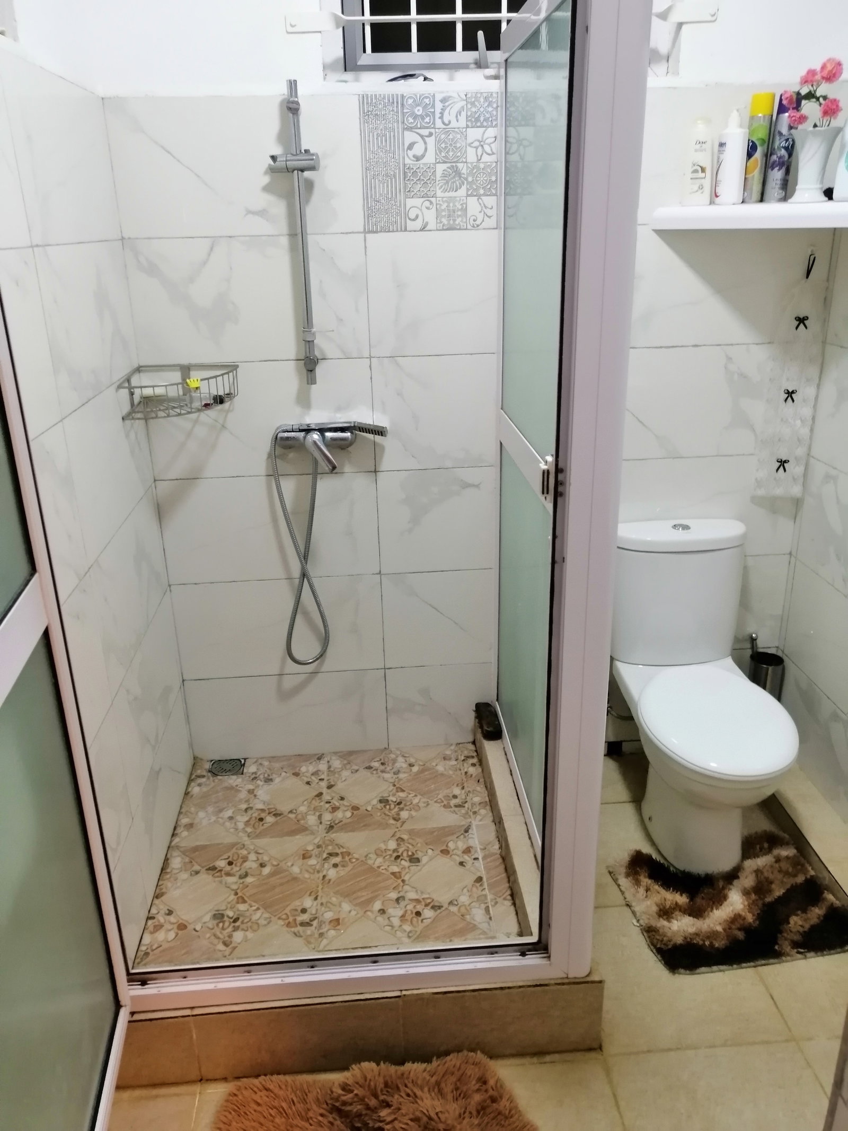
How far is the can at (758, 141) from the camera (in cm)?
198.4
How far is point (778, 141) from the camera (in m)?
1.962
